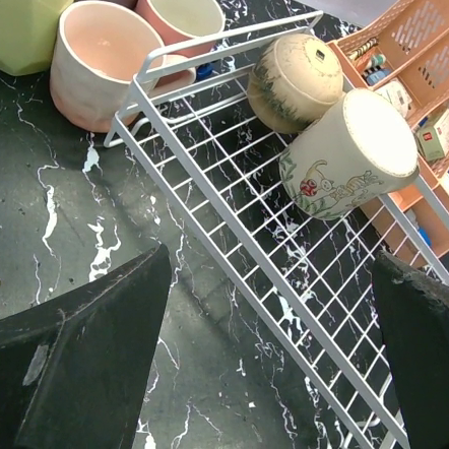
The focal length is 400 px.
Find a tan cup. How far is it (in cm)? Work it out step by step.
Position in the image: (104, 45)
Edge pixels: (60, 111), (126, 9)
Size in pixels = √((126 − 60)² + (111 − 9)²) = 121 px
True size ≈ 11.1 cm
Depth = focal length × true size ÷ size in pixels = 400 × 11.1 ÷ 121 = 36.7 cm
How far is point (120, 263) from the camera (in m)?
0.355
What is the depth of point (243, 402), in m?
0.367
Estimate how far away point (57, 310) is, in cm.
8.7
